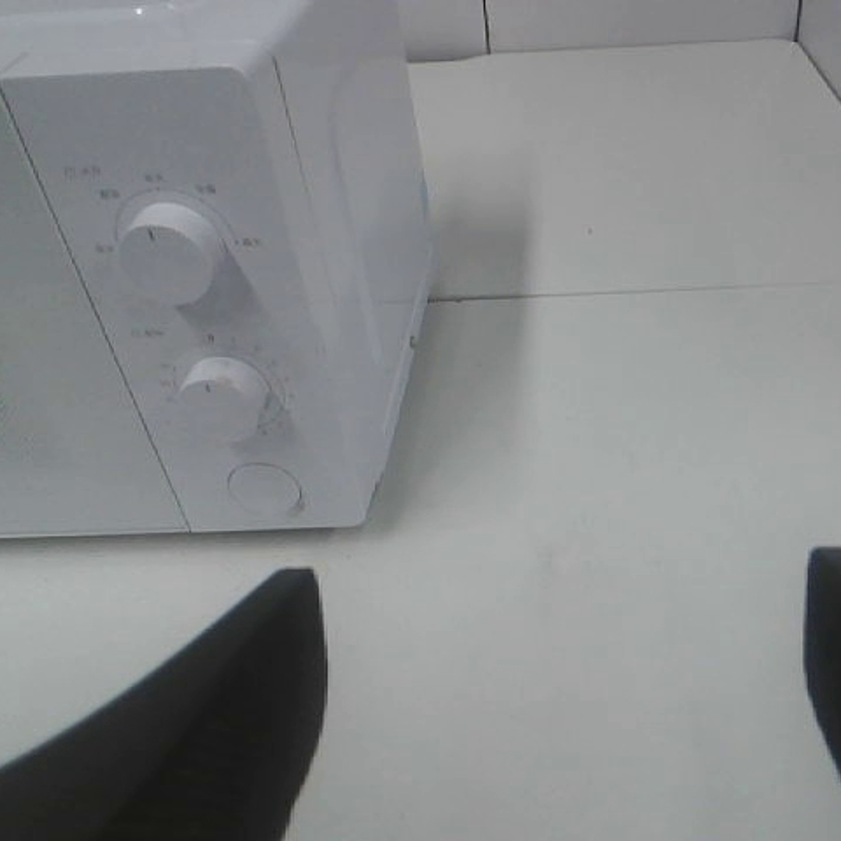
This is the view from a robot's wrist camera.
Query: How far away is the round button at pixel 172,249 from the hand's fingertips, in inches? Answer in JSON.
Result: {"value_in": 11.4}
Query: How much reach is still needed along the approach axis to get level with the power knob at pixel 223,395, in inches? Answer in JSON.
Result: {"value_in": 10.6}
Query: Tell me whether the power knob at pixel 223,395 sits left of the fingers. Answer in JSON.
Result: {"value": true}
